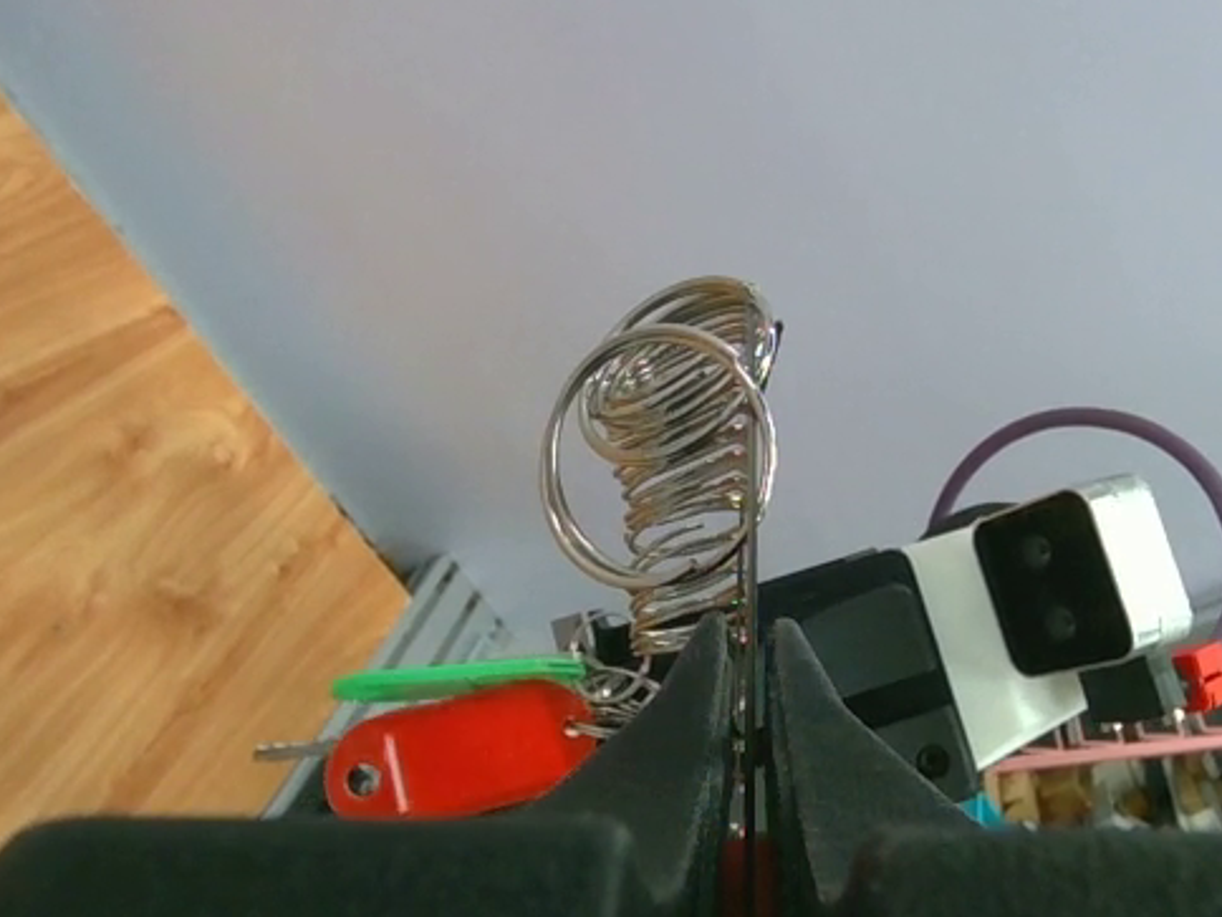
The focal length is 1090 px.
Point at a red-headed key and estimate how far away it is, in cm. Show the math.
Position in the image: (473, 754)
Endpoints: (324, 790), (566, 730)
Size in pixels = √((566 - 324)² + (790 - 730)²) = 249 px
Real size ≈ 5.3 cm
Depth = focal length · real size / size in pixels = 1090 · 5.3 / 249 = 23.2 cm
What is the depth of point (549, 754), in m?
0.248
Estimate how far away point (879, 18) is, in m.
0.635
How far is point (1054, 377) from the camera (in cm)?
73.6
